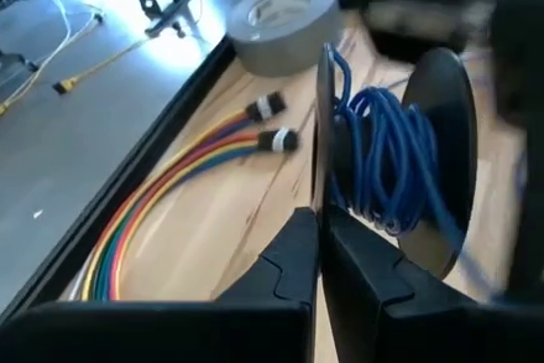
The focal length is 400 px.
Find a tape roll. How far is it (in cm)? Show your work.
Position in the image: (284, 20)
Opposite edges: (236, 52), (337, 1)
Span in pixels = sqrt((337 - 236)^2 + (52 - 1)^2) = 113 px
Physical span ≈ 12.8 cm
Distance from the camera = focal length * physical span / span in pixels = 400 * 12.8 / 113 = 45.3 cm
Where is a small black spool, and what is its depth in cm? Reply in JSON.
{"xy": [438, 92], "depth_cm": 12.1}
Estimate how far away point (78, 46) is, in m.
2.945
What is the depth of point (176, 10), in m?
2.822
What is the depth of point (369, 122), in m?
0.122
